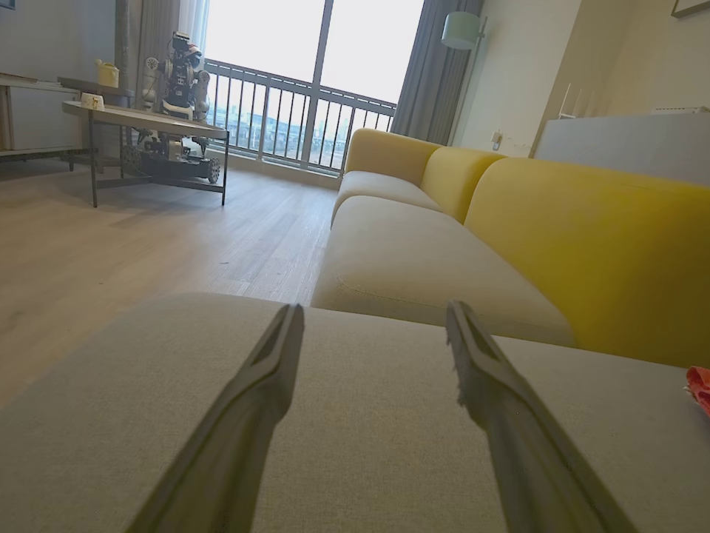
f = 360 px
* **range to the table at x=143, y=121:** 1.70 m
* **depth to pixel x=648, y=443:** 0.35 m
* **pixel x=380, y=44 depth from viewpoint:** 3.16 m
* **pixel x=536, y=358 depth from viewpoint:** 0.49 m
